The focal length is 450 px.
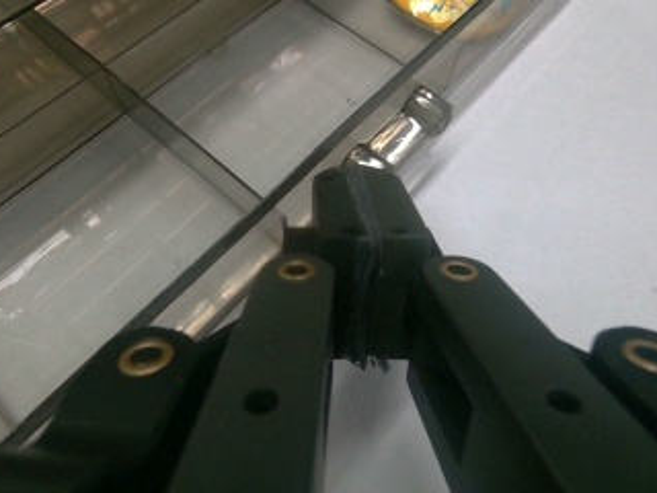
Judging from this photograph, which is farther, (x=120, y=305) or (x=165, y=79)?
(x=165, y=79)

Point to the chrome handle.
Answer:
(401, 128)

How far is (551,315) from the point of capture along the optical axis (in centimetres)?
10.9

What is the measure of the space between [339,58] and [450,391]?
0.11 meters

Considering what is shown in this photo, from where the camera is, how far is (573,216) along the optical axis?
121 millimetres

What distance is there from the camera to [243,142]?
13.0 cm

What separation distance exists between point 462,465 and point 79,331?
0.09 metres

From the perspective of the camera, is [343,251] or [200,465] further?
[343,251]

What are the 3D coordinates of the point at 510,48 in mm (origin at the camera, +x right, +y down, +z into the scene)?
(60, -65, 147)

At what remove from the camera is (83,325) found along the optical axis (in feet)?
0.35

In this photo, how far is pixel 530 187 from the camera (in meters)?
0.12

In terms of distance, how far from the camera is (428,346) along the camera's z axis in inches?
2.96

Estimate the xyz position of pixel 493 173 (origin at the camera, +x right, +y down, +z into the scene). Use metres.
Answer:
(0.047, -0.021, 0.127)

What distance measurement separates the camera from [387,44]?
14.8 centimetres

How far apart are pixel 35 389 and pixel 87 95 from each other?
8.4cm

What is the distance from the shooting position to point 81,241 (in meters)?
0.12

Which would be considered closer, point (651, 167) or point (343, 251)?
point (343, 251)

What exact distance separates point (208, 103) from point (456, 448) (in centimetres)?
11.6
